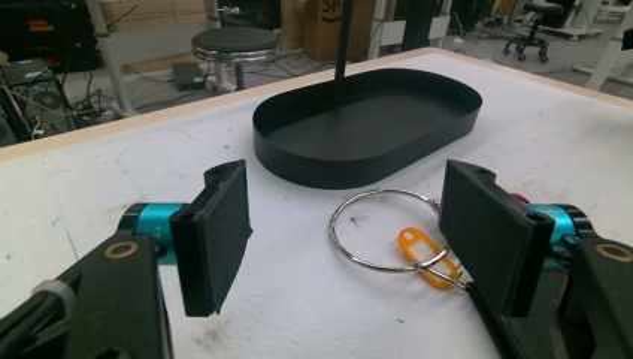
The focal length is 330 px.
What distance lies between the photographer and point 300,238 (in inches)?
9.21

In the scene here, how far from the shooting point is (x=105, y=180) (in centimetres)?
27.9

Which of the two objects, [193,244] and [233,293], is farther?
[233,293]

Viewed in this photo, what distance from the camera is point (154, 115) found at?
1.255 feet

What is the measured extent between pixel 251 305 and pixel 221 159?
0.162 meters

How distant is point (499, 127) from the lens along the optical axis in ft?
1.294

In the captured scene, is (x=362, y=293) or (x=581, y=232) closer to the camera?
(x=581, y=232)

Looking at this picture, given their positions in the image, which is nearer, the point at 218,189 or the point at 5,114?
the point at 218,189

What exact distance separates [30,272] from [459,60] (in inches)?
27.34

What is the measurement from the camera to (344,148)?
33.5 centimetres

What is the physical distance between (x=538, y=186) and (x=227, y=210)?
0.314 metres

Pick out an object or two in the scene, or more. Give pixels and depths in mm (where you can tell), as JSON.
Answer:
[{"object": "tray", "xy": [365, 118], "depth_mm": 396}, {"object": "ring", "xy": [384, 228]}, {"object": "orange tag", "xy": [426, 250], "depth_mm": 224}]

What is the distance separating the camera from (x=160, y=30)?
161.4cm

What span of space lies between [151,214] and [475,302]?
7.52 inches

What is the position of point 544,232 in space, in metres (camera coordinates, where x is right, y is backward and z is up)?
(0.049, -0.069, -0.011)

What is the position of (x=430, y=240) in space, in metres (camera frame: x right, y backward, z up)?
(0.079, -0.225, -0.042)

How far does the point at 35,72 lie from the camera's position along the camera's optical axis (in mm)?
1294

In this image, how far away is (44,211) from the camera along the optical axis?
244 mm
